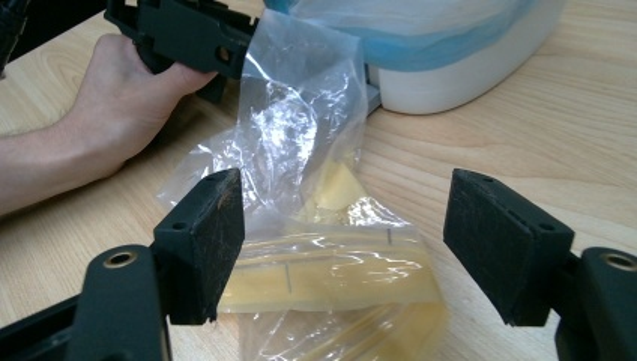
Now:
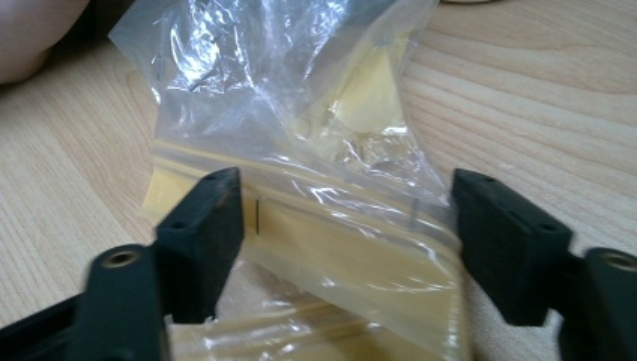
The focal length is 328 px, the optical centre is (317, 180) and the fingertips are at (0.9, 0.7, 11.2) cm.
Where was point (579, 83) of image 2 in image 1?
[494, 170]
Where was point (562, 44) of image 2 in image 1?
[484, 143]
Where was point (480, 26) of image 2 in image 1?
[429, 131]
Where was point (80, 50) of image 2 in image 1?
[149, 153]
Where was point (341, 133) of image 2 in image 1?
[327, 215]
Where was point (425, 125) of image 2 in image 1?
[391, 202]
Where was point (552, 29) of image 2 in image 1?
[477, 132]
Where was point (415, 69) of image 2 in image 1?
[385, 164]
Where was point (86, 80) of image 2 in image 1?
[154, 175]
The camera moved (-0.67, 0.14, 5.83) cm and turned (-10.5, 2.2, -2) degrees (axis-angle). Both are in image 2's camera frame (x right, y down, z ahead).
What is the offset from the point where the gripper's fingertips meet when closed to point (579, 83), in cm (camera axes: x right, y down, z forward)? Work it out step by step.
In image 1: (494, 170)
Lens distortion: small
Corrected for the turn = (494, 170) rotated by (10.5, -2.2, 2) degrees = (483, 116)
Parallax in x = 483 - 579 = -96 px
Pixels from centre = 483 - 317 = 166 px
Depth = (focal length × move right - pixels from centre × move ahead) / parallax = (328 × (-0.67) - 166 × 5.83) / (-96) = (-219.76 - 967.78) / (-96) = -1187.54 / (-96) = 12.4 cm
Right of the camera = (x - centre x) × depth / focal length = (579 - 317) × 12.4 / 328 = 9.9 cm
Down from the camera = (y - centre y) × depth / focal length = (83 - 180) × 12.4 / 328 = -3.7 cm
From the fingertips = (right, down, depth) - fingertips = (9.9, -3.7, 12.4) - (0.9, 0.7, 11.2) = (9.0, -4.4, 1.2) cm
Between the fingers? no
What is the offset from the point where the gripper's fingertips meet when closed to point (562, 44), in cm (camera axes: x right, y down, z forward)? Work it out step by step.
In image 1: (484, 143)
Lens distortion: small
Corrected for the turn = (484, 143) rotated by (10.5, -2.2, 2) degrees = (476, 87)
Parallax in x = 476 - 562 = -86 px
Pixels from centre = 476 - 317 = 159 px
Depth = (focal length × move right - pixels from centre × move ahead) / parallax = (328 × (-0.67) - 159 × 5.83) / (-86) = (-219.76 - 926.97) / (-86) = -1146.73 / (-86) = 13.3 cm
Right of the camera = (x - centre x) × depth / focal length = (562 - 317) × 13.3 / 328 = 9.9 cm
Down from the camera = (y - centre y) × depth / focal length = (44 - 180) × 13.3 / 328 = -5.5 cm
From the fingertips = (right, down, depth) - fingertips = (9.9, -5.5, 13.3) - (0.9, 0.7, 11.2) = (9.0, -6.2, 2.1) cm
Between the fingers? no
